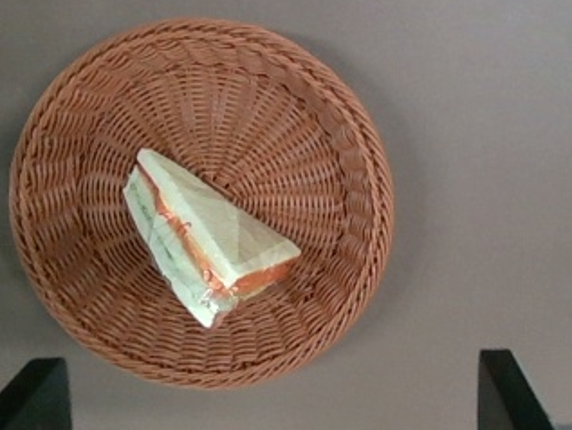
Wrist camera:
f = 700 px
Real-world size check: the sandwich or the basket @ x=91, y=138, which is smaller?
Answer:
The sandwich
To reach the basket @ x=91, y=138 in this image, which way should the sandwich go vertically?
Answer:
Up
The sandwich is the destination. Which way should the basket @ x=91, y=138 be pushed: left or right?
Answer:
Right
